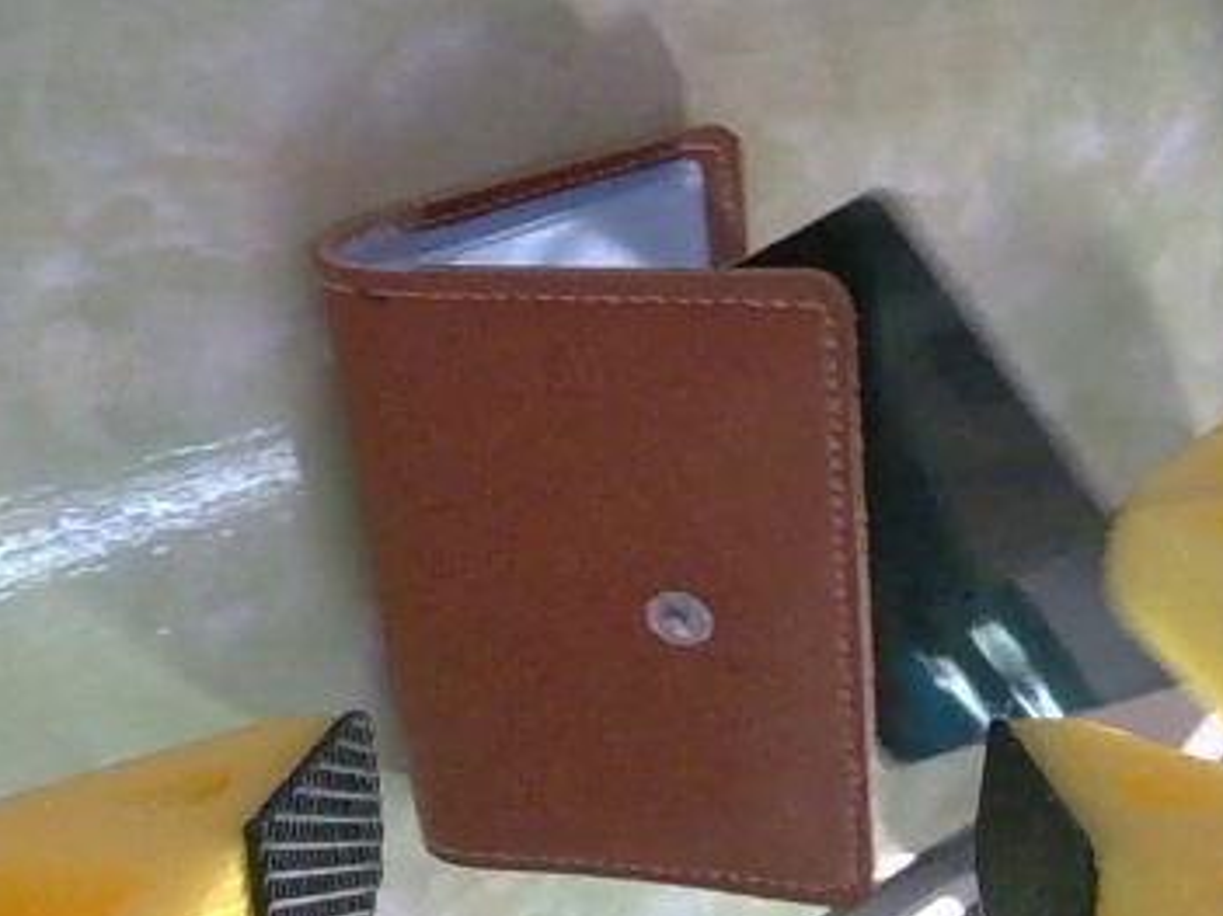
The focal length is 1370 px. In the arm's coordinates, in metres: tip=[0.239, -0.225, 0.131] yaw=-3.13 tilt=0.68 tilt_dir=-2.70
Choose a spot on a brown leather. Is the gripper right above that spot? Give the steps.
Brown leather: at (583, 444)
Going straight down, the gripper lands at: (171, 312)
Gap right in the picture ~ 0.041 m
Gap up in the picture ~ -0.014 m
Picture right, in the arm's axes = (cos(yaw), sin(yaw)) = (cos(-3.13), sin(-3.13)) = (-1.000, -0.012)
Picture up, in the arm's axes = (-sin(yaw), cos(yaw)) = (0.012, -1.000)
Move = gap right * picture right + gap up * picture up = 0.041 * (-1.000, -0.012) + (-0.014) * (0.012, -1.000) = (-0.041, 0.014) m
New position = tip + move = (0.239, -0.225) + (-0.041, 0.014) = (0.198, -0.211) m
Length of the move = sqrt((-0.041)**2 + 0.014**2) = 0.043 m
Lined up (within 0.02 m)? 0.043 >= 0.02, so no
